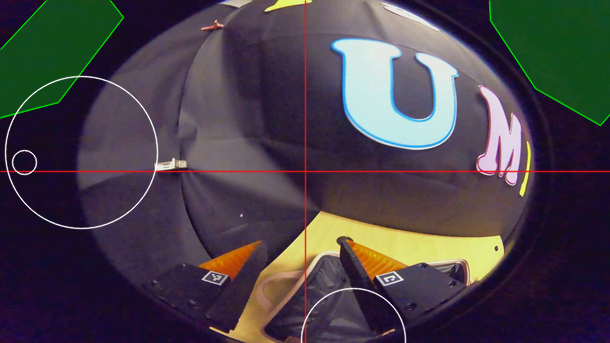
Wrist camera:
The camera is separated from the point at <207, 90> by 34.6 centimeters.
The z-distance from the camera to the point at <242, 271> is 7.9 centimeters.
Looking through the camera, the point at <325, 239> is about 43.8 centimeters away.
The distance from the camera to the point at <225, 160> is 43.7 centimeters.
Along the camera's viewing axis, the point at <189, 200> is 38.3 centimeters out.
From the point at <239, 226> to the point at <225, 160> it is 27.6 centimeters.
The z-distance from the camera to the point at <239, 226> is 49.4 centimeters.
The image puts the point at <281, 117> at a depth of 40.4 centimeters.
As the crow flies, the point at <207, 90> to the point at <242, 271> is 54.4 centimeters.
